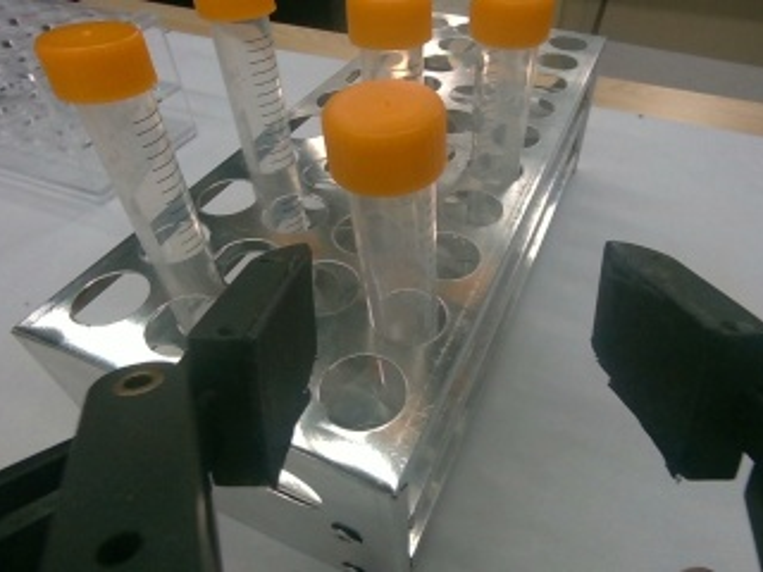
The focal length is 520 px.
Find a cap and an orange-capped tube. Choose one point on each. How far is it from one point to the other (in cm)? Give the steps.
Cap: at (389, 25), depth: about 12.3 cm
Orange-capped tube: at (382, 117), depth: about 8.3 cm
Offset across the image: about 3.6 cm
Depth offset = 12.3 - 8.3 = 4.0 cm
Straight-line distance = sqrt(offset across the image^2 + depth offset^2) = sqrt(3.6^2 + 4.0^2) = 5.4 cm
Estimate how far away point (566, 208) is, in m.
0.278
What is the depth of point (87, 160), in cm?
26.4
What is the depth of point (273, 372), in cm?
7.6
